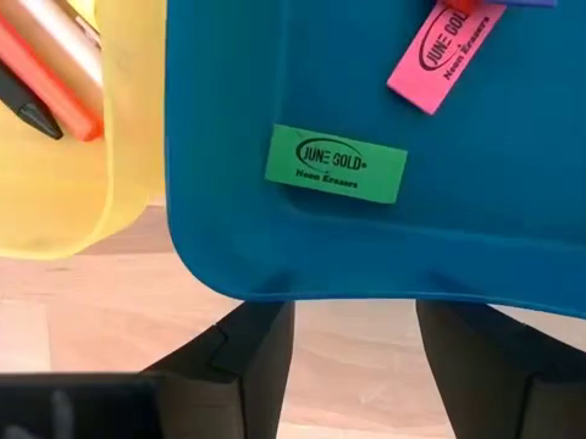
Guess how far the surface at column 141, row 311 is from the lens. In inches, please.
6.7 in
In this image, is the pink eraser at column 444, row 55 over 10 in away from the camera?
no
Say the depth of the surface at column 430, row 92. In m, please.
0.138 m
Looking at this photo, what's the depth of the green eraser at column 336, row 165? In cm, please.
14.7 cm
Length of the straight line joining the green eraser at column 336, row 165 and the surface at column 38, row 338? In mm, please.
147 mm
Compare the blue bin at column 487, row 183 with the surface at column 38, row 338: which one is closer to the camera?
the blue bin at column 487, row 183
